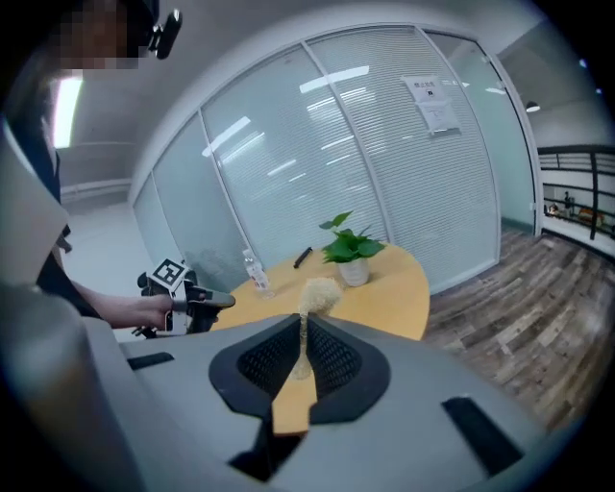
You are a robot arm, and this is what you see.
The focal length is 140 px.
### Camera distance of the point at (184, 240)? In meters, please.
1.438 meters

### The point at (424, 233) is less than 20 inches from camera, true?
no

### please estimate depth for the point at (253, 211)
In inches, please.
45.4 inches

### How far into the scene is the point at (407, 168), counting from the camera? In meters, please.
0.811 meters

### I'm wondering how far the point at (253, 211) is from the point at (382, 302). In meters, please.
1.125 meters

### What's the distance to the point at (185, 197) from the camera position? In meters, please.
1.261 meters

